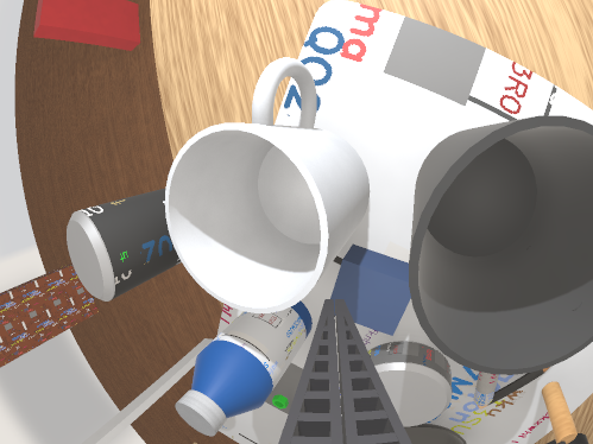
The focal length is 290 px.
Depth estimate for the bottle at column 243, row 366, please.
=> 16.5 cm
How much distance lies between the mug at column 265, row 201 and the block at column 373, row 289, point to point?
=> 10.5 cm
How far is the can at column 120, row 243 from me, looking through this camera?
=> 13.2 cm
How far back from the lens is the pencil at column 515, row 386?
=> 17.7 cm
what is distance of the block at column 373, row 289 to the camera
=> 18.1 cm
Of the surface at column 127, row 287 and the battery at column 485, row 388, which lies nearer to the camera?
=> the surface at column 127, row 287
Could you check which is nearer to the camera, the surface at column 150, row 355 or the mug at column 265, row 201?
=> the mug at column 265, row 201
What depth does the camera see the surface at column 439, row 216 at?
=> 17.6 cm
